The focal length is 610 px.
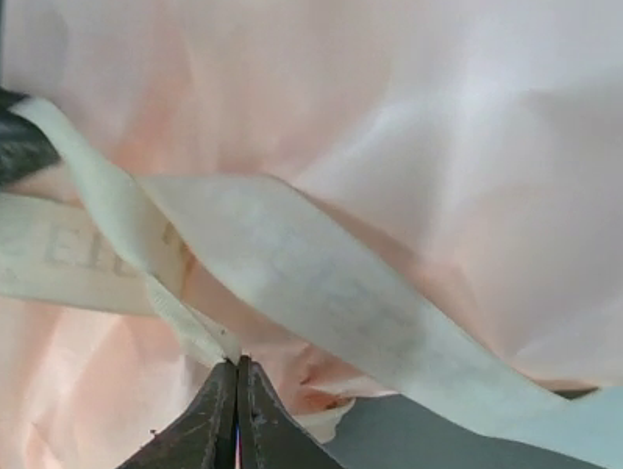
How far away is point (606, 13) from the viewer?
13.9cm

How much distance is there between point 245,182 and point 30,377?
94mm

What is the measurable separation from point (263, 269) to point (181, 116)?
0.051 meters

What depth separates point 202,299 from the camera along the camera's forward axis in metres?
0.145

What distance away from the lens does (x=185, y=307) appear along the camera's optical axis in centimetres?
14.0

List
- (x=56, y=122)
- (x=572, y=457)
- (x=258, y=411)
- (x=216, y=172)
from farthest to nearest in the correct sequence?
1. (x=572, y=457)
2. (x=216, y=172)
3. (x=56, y=122)
4. (x=258, y=411)

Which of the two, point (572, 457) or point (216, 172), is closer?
point (216, 172)

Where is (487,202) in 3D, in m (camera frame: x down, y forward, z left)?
(-0.007, 0.139, -0.038)

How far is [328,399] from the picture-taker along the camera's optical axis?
169 mm

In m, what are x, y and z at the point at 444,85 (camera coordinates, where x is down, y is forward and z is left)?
(-0.032, 0.141, -0.029)

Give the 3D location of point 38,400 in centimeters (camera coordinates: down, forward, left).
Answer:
(5.0, 17.4, 8.2)

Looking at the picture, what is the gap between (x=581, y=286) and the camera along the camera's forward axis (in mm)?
137

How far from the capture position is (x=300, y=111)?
15.3cm

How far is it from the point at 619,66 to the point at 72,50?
128mm

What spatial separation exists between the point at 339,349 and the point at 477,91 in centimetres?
6.4

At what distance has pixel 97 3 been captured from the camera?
158 mm

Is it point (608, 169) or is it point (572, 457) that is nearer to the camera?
point (608, 169)

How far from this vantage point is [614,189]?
0.448 ft

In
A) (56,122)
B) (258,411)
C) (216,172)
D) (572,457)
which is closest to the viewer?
(258,411)

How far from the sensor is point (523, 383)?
5.48 inches

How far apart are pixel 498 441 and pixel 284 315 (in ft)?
0.314

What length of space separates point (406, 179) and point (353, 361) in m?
0.043

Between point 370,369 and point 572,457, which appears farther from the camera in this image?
point 572,457
